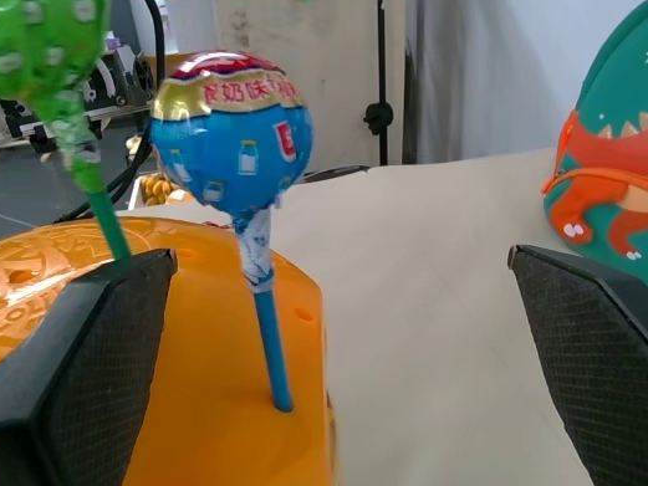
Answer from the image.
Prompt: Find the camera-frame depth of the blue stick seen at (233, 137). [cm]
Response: 8.8 cm.

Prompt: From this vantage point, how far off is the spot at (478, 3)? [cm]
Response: 101.6 cm.

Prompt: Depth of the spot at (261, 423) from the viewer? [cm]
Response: 10.4 cm.

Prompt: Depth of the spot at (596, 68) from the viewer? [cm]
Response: 47.6 cm.

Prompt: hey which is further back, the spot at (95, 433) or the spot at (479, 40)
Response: The spot at (479, 40).

